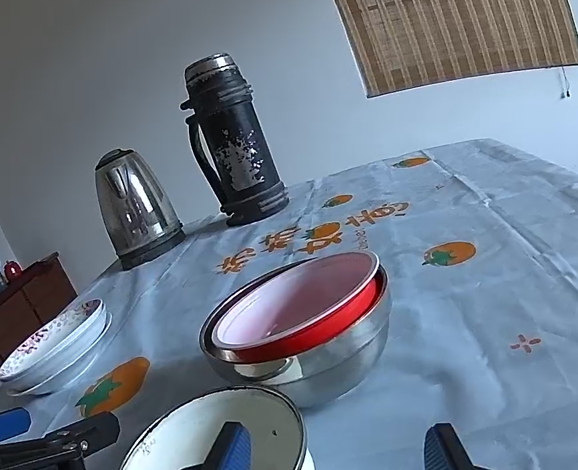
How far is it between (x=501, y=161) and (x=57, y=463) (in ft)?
2.411

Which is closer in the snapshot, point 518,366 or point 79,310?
point 518,366

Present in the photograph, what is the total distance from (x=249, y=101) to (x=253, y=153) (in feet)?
0.344

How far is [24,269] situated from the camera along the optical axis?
8.393 ft

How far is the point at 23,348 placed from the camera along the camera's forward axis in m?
0.482

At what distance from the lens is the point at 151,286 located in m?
0.643

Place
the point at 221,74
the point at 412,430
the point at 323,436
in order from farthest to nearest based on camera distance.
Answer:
1. the point at 221,74
2. the point at 323,436
3. the point at 412,430

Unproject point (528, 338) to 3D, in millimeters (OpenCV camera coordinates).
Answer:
(158, 63, 232)

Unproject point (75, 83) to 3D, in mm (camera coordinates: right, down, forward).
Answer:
(-1253, -948, 2073)

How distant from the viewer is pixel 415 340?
0.276 meters

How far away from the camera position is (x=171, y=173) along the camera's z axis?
7.168 feet

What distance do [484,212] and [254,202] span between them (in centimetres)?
43.7

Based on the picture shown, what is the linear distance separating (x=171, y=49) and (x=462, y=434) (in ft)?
7.223

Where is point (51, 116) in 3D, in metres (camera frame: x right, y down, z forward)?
(-1.460, -0.803, 2.163)

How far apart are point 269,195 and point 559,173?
0.508 meters

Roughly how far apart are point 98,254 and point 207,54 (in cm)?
138.8

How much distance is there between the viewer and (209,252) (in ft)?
2.260

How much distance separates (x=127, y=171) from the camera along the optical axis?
81.3 cm

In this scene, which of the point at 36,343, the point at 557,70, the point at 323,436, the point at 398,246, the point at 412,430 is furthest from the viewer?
the point at 557,70

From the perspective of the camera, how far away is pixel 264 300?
1.000 feet

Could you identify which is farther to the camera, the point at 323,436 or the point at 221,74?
the point at 221,74

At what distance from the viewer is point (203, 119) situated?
74.8 centimetres
